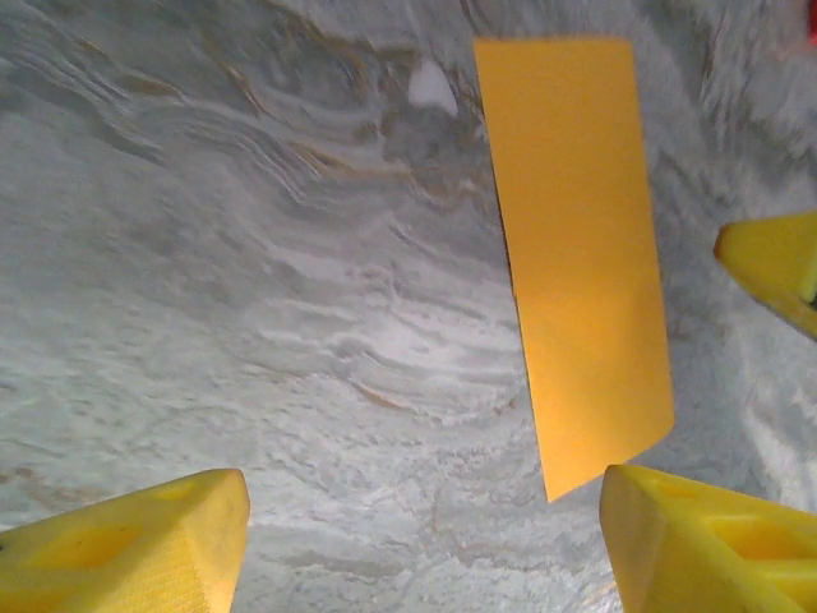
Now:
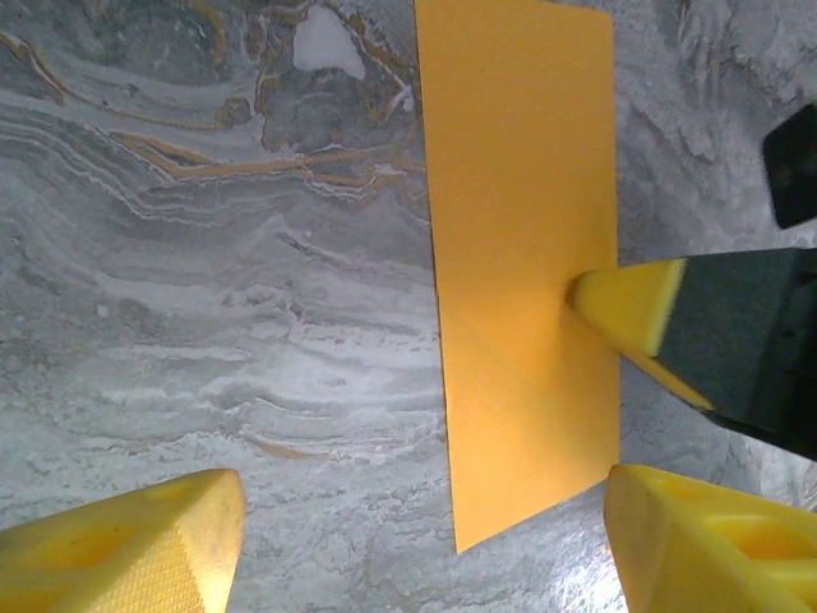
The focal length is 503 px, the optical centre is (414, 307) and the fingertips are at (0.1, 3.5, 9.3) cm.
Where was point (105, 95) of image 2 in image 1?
[286, 114]
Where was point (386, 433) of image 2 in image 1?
[455, 399]
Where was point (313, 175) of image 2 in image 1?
[416, 183]
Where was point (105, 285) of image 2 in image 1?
[270, 250]
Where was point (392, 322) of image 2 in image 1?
[466, 306]
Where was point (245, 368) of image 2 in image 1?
[358, 328]
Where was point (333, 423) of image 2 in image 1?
[417, 383]
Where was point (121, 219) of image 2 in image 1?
[286, 202]
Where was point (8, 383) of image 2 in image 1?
[203, 314]
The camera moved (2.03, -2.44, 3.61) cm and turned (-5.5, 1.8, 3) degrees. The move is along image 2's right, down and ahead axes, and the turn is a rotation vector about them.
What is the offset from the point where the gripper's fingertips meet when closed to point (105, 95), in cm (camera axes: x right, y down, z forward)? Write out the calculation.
Same point in image 1: (286, 114)
Lens distortion: small
Corrected for the turn = (286, 114) rotated by (5.5, -1.8, -3) degrees = (251, 62)
Shift in x = 251 - 105 = 146 px
Pixels from centre = 251 - 414 = -163 px
Depth = (focal length · move right - pixels from centre · move ahead) / shift = (503 · 2.03 - (-163) · 3.61) / 146 = (1021.09 - (-588.43)) / 146 = 1609.52 / 146 = 11.0 cm
Right of the camera ≈ -6.9 cm
Down from the camera ≈ -4.7 cm
From the fingertips = (right, down, depth) - fingertips = (-6.9, -4.7, 11.0) - (0.1, 3.5, 9.3) = (-7.0, -8.2, 1.7) cm
Between the fingers? no
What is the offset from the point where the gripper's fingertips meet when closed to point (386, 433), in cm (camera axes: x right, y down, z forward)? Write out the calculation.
Same point in image 1: (455, 399)
Lens distortion: small
Corrected for the turn = (455, 399) rotated by (5.5, -1.8, -3) degrees = (442, 348)
Shift in y = 348 - 433 = -85 px
Pixels from centre = 348 - 307 = 41 px
Depth = (focal length · move down - pixels from centre · move ahead) / shift = (503 · (-2.44) - 41 · 3.61) / (-85) = (-1227.32 - 148.01) / (-85) = -1375.33 / (-85) = 16.2 cm
Right of the camera = (x - centre x) · depth / focal length = (386 - 414) · 16.2 / 503 = -0.9 cm
Down from the camera = (y - centre y) · depth / focal length = (433 - 307) · 16.2 / 503 = 4.1 cm
From the fingertips = (right, down, depth) - fingertips = (-0.9, 4.1, 16.2) - (0.1, 3.5, 9.3) = (-1.0, 0.6, 6.9) cm
Between the fingers? no
